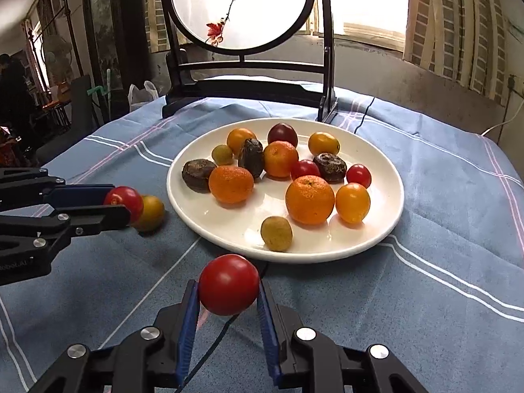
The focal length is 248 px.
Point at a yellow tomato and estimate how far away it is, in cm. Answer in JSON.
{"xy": [152, 213], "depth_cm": 23.7}
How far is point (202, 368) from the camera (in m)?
0.149
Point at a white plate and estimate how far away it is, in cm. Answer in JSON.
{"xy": [380, 228], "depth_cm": 17.9}
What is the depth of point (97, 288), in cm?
20.4
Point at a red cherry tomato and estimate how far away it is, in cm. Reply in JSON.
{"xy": [123, 198], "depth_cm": 16.4}
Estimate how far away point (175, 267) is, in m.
0.215
